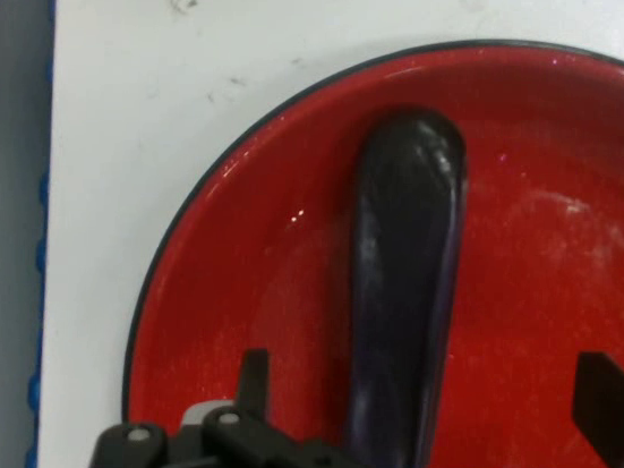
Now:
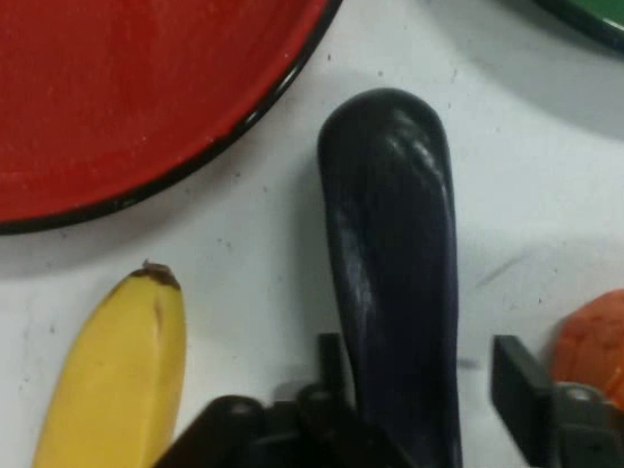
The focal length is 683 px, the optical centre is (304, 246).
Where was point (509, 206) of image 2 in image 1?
out of view
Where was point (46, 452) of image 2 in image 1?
out of view
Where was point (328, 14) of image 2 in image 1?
out of view
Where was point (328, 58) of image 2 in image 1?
out of view
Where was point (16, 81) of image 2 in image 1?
out of view
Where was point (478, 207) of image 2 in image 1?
out of view
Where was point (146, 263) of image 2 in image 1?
out of view
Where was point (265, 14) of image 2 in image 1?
out of view
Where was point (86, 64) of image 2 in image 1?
out of view
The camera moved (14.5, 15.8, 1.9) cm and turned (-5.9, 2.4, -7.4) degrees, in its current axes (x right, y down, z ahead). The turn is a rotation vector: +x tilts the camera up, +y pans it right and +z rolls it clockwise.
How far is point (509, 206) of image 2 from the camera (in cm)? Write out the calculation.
In image 1: out of view, so can't triangulate
Depth ≈ 22.2 cm
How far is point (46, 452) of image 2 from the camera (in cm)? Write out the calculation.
In image 1: out of view, so can't triangulate
Depth ≈ 20.0 cm
